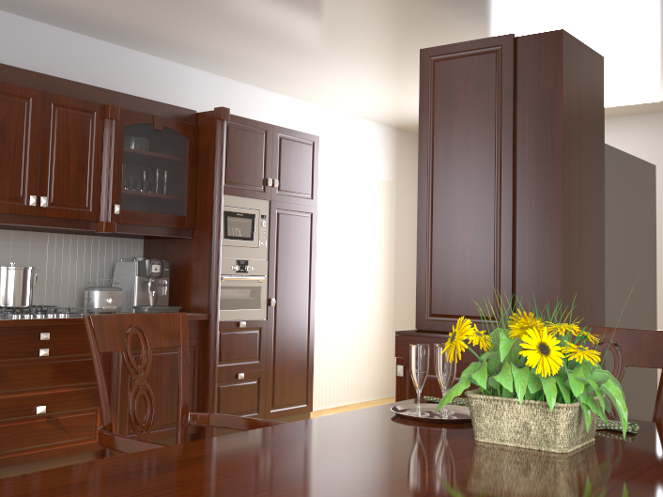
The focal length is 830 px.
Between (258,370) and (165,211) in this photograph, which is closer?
(165,211)

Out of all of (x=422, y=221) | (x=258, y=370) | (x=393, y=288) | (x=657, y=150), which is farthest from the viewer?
(x=393, y=288)

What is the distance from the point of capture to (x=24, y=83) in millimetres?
4031

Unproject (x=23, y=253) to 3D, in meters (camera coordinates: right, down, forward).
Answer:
(-1.70, 0.03, 4.53)

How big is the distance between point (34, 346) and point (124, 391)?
0.62m

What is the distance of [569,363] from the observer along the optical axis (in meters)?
1.49

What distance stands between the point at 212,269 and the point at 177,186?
527 millimetres

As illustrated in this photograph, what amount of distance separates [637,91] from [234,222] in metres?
3.12

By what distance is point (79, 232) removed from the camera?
4537 millimetres

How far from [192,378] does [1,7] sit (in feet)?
7.54

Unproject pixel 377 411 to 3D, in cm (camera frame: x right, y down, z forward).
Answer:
(10, 35, 180)

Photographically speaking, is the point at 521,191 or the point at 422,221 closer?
the point at 521,191

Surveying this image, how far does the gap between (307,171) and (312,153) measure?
0.47 ft

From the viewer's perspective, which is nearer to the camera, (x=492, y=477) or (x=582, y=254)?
(x=492, y=477)

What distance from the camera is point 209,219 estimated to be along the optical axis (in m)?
4.89

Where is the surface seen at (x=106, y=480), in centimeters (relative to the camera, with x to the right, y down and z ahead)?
(-31, 32, 114)

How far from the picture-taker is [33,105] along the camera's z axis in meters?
4.05

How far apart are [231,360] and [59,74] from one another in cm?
196

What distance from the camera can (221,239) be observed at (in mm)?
4867

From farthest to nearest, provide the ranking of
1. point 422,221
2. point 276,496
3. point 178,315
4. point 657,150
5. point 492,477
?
point 657,150
point 422,221
point 178,315
point 492,477
point 276,496

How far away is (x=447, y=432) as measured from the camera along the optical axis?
1.59 meters

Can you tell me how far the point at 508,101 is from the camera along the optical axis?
3859 millimetres

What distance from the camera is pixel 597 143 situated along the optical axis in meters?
4.09
